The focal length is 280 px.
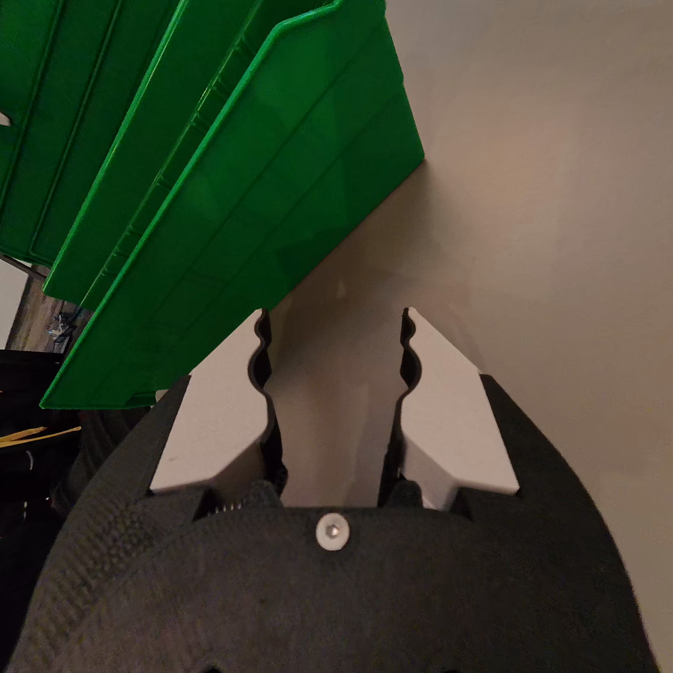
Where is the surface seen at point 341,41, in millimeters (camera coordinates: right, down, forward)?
(2, -108, 103)

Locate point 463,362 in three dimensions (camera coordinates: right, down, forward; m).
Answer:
(0.043, 0.009, 0.096)

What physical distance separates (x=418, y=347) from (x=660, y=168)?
11.8 centimetres

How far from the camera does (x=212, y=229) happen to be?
5.45 inches

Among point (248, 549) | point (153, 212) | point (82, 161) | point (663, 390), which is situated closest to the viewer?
point (248, 549)

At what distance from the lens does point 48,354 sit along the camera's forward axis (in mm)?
968

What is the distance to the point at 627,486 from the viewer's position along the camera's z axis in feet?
0.34

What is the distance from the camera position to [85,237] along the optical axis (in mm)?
206

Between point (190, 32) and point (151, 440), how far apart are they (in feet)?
0.67

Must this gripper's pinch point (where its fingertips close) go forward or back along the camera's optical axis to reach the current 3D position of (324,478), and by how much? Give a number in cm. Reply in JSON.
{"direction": "forward", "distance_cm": 2.3}

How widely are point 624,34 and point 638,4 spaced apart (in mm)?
12

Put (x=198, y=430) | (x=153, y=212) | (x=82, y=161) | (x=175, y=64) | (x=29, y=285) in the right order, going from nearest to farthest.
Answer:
(x=198, y=430) → (x=175, y=64) → (x=153, y=212) → (x=82, y=161) → (x=29, y=285)

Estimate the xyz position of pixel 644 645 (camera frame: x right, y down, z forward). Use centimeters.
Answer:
(4.5, 4.5, 4.1)

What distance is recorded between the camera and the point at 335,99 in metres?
0.12

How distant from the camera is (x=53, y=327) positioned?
3036mm

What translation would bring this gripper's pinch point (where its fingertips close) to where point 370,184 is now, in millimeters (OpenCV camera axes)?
(19, -73, 11)

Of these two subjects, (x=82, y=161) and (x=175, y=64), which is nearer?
(x=175, y=64)

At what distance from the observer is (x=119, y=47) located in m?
0.23

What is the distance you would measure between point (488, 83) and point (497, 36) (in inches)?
1.05

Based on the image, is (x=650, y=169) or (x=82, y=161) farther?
(x=82, y=161)

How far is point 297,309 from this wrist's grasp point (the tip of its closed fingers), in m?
0.06

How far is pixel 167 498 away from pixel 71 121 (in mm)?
343

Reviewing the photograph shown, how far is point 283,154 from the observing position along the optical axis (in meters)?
0.12

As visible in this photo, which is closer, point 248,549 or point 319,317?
point 248,549

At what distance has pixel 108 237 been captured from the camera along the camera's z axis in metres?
0.21

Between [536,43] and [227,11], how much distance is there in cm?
16.0

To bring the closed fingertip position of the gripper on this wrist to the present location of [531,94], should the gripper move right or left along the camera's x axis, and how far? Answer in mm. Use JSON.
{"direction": "right", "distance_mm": 96}
